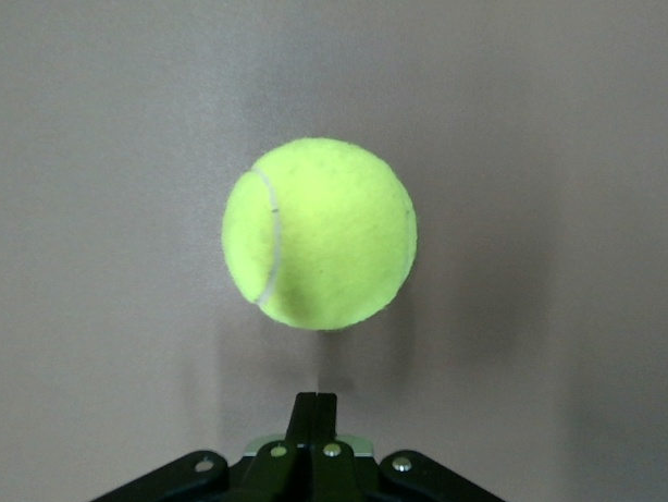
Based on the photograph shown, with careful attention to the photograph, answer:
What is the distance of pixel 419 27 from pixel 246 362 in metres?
0.143

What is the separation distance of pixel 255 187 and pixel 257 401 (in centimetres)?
8.7

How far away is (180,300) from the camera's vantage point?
16.6cm

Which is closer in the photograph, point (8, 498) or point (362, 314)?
point (362, 314)

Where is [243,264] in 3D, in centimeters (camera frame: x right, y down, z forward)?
(-2.9, 0.4, 13.6)

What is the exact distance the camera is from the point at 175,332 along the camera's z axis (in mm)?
167

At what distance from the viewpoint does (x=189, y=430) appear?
17.0 cm

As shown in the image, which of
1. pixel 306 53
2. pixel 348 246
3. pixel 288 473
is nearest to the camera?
pixel 288 473

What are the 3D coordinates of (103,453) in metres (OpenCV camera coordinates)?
(-0.094, 0.083, 0.171)

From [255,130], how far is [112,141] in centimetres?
5.5

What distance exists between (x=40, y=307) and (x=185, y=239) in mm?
65

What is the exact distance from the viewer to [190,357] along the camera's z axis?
167mm

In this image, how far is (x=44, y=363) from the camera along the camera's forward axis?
0.169 meters

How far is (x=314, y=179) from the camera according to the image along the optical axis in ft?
0.430

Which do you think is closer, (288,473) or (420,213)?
(288,473)

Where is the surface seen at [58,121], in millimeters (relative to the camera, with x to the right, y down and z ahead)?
(-105, -49, 162)

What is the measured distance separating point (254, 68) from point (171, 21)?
0.116ft

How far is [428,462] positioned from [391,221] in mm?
71

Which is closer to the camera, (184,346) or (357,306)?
(357,306)

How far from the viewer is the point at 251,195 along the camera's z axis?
0.134 m

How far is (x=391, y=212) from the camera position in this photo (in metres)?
0.137

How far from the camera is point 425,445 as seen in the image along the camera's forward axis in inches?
6.64

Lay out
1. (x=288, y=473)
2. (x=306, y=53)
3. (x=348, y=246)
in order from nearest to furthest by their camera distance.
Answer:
(x=288, y=473) < (x=348, y=246) < (x=306, y=53)
